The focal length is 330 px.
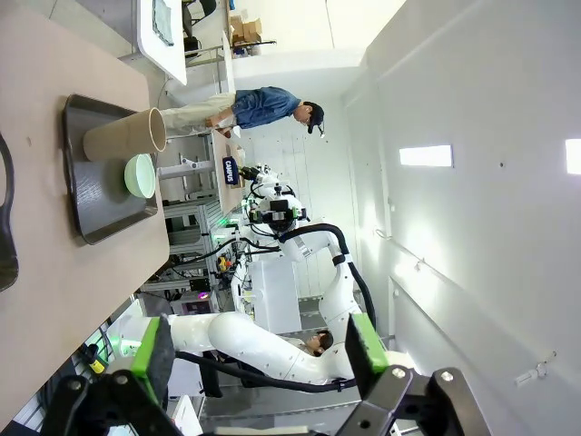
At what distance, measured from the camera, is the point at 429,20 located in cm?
221.1

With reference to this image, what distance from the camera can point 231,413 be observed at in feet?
11.598

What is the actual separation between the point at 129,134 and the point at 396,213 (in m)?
3.588

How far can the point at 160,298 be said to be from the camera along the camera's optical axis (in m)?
2.924

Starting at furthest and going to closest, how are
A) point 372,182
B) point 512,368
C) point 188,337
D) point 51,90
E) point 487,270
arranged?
point 372,182, point 487,270, point 512,368, point 188,337, point 51,90

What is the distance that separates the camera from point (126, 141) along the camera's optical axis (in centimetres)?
54.9

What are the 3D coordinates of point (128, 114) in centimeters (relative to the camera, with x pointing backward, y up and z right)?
(-74.8, 28.1, -39.8)

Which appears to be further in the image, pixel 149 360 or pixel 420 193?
pixel 420 193

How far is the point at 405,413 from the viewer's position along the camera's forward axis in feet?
0.311

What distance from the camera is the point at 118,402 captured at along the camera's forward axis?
83 mm

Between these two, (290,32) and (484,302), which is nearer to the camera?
(484,302)

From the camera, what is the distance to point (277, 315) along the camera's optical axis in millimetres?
2627

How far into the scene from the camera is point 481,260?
2147mm

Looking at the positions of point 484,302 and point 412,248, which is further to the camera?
point 412,248

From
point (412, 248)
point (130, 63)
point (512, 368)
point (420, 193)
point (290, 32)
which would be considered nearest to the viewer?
point (512, 368)

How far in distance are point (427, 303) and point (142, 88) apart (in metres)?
3.172

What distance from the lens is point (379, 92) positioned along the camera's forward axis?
367.7cm

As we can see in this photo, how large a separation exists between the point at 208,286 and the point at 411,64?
2721mm

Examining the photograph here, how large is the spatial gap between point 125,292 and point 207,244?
1746 mm

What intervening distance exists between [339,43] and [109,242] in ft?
13.619

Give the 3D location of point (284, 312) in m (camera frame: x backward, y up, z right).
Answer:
(-2.637, -0.714, 0.007)

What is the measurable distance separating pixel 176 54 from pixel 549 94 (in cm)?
189.2

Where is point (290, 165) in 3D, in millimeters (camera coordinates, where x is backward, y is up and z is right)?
(-4952, 896, 95)
